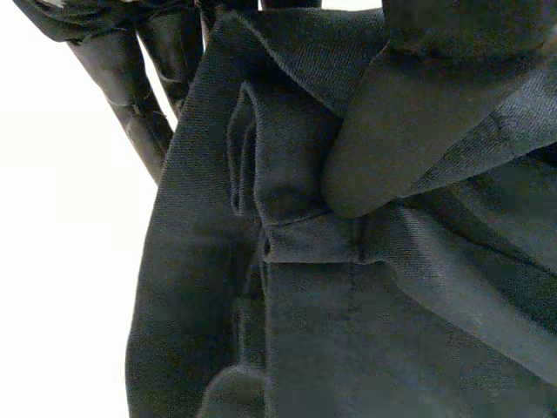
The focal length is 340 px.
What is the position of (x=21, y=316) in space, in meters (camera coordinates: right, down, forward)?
(-0.365, 0.148, 0.479)

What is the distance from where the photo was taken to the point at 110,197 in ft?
1.69

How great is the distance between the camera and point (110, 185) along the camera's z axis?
513 millimetres

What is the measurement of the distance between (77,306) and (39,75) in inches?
13.11

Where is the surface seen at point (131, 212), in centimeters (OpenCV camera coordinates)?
(-22.9, 0.2, 53.0)

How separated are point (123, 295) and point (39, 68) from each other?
34.5 centimetres

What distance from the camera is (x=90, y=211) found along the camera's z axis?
0.50m

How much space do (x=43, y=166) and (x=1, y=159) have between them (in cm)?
4.7

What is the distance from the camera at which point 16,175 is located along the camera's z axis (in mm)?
459

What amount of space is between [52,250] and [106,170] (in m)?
0.14

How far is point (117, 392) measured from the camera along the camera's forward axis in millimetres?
471

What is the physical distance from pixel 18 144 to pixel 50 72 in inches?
4.19

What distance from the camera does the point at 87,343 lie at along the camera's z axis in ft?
1.71

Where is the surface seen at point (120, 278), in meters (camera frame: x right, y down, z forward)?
(-0.249, 0.104, 0.533)

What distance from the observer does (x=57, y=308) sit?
49.9 cm

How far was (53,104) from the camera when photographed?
1.539ft

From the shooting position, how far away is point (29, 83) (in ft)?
1.49

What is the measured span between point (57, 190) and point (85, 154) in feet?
0.21
